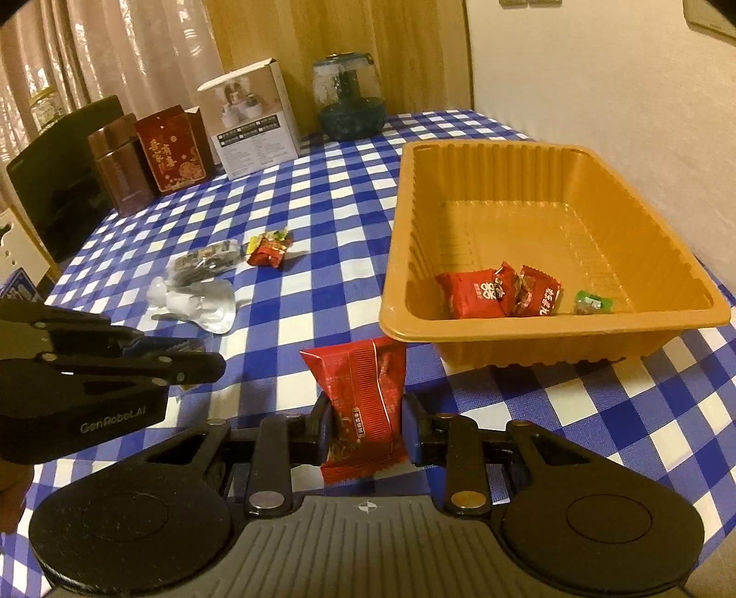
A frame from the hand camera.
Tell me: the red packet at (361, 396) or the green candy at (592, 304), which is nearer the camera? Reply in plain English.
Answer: Of the two, the red packet at (361, 396) and the green candy at (592, 304), the one nearest the camera is the red packet.
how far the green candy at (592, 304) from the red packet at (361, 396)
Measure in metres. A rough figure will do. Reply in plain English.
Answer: In the real scene, the green candy at (592, 304) and the red packet at (361, 396) are separated by 0.18 m, point to point.
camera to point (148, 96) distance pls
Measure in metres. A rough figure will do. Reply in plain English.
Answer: By my estimate, point (148, 96) is 1.05 m from the camera.
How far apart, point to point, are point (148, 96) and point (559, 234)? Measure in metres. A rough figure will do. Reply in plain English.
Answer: A string stretched from point (148, 96) to point (559, 234) would measure 1.64 m.
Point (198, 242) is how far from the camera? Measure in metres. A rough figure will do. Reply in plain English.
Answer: The estimated depth of point (198, 242) from the camera is 0.40 m.
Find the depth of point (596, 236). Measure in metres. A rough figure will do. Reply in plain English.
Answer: From the lens, point (596, 236) is about 0.27 m away.
